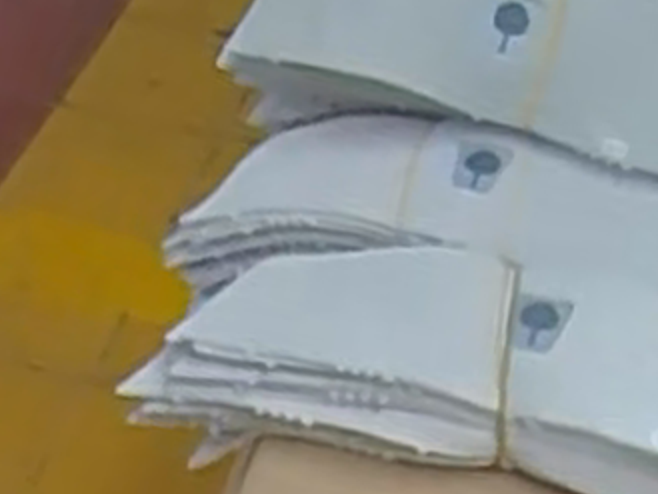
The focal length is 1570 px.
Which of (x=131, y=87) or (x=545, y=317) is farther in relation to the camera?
(x=131, y=87)

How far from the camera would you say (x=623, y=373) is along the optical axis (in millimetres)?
446

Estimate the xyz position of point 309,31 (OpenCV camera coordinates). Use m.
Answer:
(-0.007, -0.072, 0.523)

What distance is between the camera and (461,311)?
0.47 m

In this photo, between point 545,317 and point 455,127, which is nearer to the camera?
point 545,317

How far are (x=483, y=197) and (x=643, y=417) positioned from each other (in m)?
0.10

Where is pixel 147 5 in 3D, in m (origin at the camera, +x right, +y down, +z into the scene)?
(-0.210, -0.281, 1.843)

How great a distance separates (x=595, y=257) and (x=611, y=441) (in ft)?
0.21

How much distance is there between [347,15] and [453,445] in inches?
5.92

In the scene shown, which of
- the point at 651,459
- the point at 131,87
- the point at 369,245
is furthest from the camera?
the point at 131,87

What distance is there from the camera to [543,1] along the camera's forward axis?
1.632 ft

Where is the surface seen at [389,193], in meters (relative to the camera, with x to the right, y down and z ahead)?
(0.019, -0.017, 0.507)

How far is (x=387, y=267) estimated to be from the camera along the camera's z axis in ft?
1.59

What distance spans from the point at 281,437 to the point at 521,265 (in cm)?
8.8

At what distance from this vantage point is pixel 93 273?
162.1cm

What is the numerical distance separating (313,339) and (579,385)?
3.12 inches

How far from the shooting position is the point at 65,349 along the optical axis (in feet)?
5.03

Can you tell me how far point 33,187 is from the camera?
1.69 meters

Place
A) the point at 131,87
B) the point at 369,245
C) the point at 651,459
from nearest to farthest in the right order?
the point at 651,459
the point at 369,245
the point at 131,87

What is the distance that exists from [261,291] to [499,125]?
0.09 meters

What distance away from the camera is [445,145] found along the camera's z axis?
51.1 centimetres

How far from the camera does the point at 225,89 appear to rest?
1816mm

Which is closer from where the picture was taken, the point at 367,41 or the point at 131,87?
the point at 367,41
